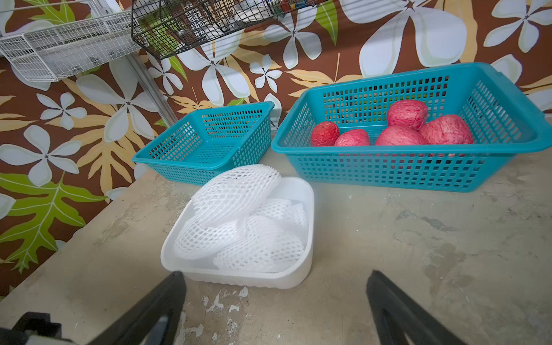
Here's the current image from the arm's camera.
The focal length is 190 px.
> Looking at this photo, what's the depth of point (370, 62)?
44.4 cm from the camera.
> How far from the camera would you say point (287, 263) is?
About 24.2 cm from the camera.
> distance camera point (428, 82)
Close to 40.1 cm.
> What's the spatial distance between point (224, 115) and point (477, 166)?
58.3 cm
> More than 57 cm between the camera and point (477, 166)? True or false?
False
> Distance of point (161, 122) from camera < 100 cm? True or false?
True
